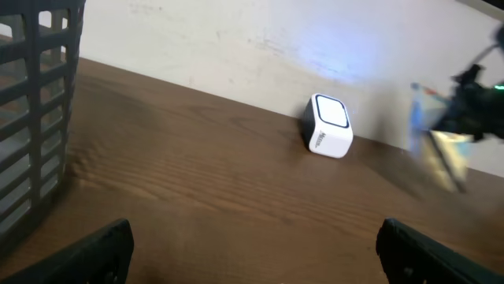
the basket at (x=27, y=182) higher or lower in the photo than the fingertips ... Higher
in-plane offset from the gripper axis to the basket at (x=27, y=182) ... Left 16.9 centimeters / down 3.8 centimeters
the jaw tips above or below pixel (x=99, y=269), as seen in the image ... Above
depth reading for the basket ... 18.9 centimeters
